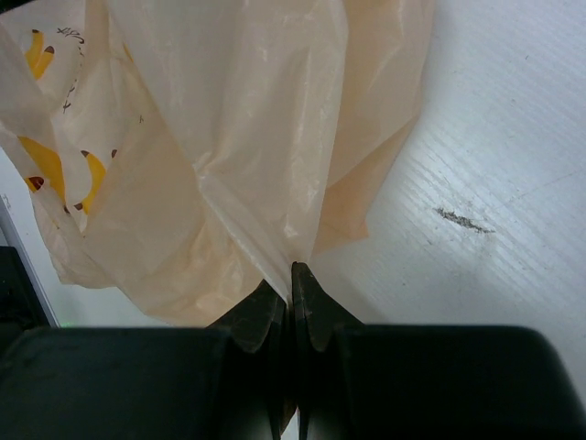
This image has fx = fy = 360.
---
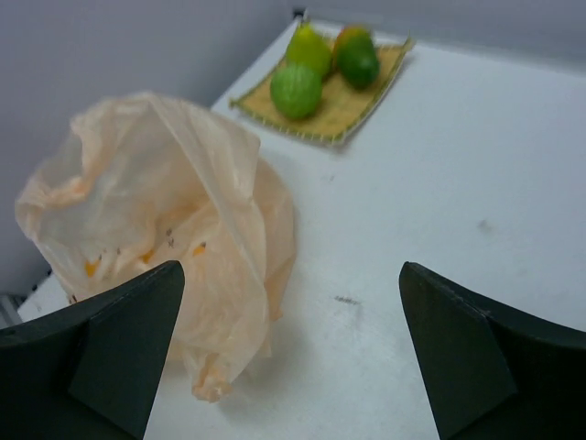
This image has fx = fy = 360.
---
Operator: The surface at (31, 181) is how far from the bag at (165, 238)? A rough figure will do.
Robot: 164 mm
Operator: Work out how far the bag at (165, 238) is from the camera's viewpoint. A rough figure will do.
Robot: 480 mm
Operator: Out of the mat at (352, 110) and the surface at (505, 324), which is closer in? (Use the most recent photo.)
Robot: the surface at (505, 324)
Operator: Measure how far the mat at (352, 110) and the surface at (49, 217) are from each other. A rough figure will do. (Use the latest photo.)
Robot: 404 mm
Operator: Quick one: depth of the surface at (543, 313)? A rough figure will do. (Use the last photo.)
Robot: 334 mm
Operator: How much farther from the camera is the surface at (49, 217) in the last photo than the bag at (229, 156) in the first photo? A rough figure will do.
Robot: 208 mm
